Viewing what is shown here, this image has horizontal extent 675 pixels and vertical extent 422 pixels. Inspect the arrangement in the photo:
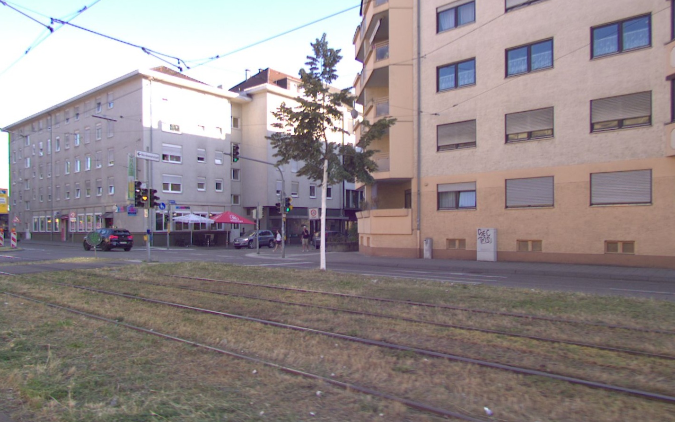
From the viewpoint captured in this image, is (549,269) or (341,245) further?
(341,245)

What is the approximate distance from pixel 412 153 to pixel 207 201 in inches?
1085

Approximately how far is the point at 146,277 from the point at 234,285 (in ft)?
10.4

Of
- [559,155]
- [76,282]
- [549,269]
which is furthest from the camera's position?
[559,155]

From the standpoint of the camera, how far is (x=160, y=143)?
41.9 metres

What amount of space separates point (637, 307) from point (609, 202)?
1200cm

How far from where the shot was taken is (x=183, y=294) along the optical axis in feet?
31.1

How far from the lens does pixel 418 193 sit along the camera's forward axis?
23569mm

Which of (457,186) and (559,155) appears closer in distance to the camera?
(559,155)

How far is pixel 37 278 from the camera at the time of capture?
12295mm

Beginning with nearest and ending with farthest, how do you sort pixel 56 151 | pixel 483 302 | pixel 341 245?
pixel 483 302
pixel 341 245
pixel 56 151

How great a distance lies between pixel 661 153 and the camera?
17.4 metres

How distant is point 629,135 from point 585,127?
59.4 inches

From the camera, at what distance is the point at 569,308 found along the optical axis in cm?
784

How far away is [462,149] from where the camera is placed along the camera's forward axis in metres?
22.2

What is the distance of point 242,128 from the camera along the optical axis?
5052 centimetres

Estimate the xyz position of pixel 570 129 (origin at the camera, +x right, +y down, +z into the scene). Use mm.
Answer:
(9197, -3132, 19317)

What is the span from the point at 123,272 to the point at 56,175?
46093mm

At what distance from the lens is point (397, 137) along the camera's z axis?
77.8 ft

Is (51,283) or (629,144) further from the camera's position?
(629,144)

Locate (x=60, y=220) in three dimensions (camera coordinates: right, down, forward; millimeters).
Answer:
(-31024, 1048, 51223)

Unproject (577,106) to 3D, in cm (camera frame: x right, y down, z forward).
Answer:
(938, -395, 1917)

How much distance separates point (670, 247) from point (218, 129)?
3945 centimetres
